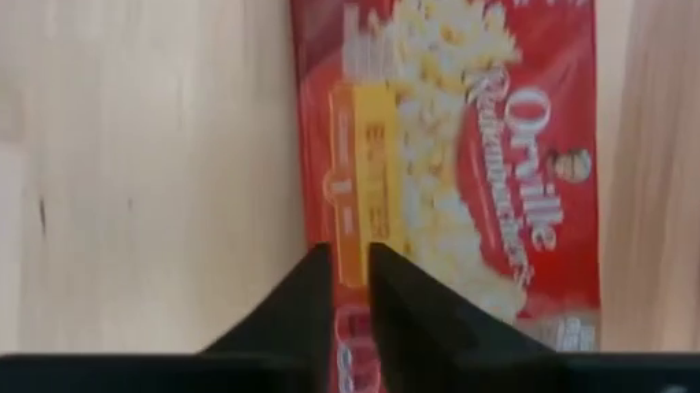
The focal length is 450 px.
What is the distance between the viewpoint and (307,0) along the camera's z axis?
0.121 m

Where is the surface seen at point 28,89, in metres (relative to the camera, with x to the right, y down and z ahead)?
(-0.086, -0.029, 0.110)

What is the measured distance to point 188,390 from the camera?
0.033 meters

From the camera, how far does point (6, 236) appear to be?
112 millimetres

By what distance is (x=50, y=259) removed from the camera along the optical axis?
115mm

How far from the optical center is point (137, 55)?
11.8 centimetres

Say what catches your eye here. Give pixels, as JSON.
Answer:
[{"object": "loose bag", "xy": [322, 195]}]

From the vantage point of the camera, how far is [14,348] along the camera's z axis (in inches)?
4.52

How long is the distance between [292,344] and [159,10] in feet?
0.339

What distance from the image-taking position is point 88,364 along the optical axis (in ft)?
0.108

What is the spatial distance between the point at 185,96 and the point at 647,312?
188 millimetres

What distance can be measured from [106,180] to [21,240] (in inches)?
1.08

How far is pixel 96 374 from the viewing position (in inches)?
1.29

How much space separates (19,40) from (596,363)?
5.49 inches

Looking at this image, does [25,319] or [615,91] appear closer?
[25,319]

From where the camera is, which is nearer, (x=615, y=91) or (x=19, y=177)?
(x=19, y=177)

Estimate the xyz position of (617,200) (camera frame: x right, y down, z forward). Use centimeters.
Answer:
(9.9, 0.1, 17.4)

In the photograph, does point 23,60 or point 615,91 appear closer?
point 23,60
